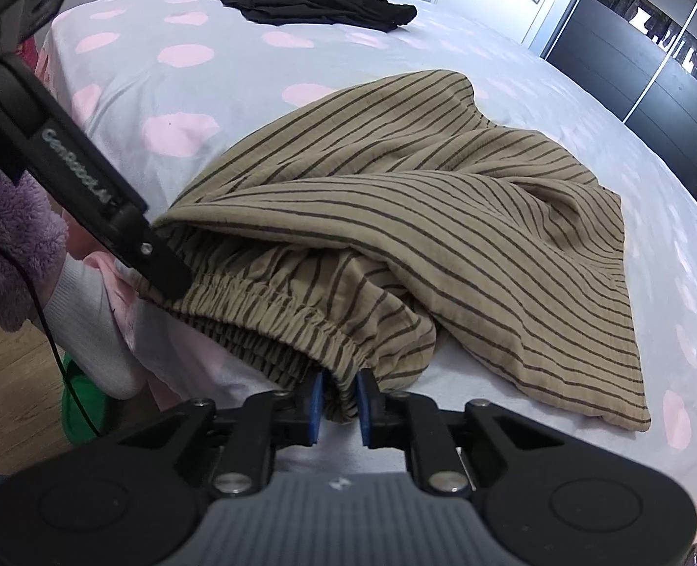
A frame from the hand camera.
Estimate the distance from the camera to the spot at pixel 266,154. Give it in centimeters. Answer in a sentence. From where the picture was taken, the spot at pixel 266,154 is about 21.0cm away.
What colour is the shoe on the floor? Green
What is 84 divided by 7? 84 divided by 7 is 12.
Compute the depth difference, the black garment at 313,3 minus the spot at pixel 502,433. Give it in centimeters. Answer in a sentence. The range offset of the black garment at 313,3 beyond the spot at pixel 502,433 is 45.5cm.
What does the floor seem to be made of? The floor seems to be made of wood or a wood-look material.
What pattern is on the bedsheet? The bedsheet has a pattern of pink spots.
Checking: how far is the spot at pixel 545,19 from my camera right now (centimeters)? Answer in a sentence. From the viewpoint of this photo, the spot at pixel 545,19 is 170.0cm away.
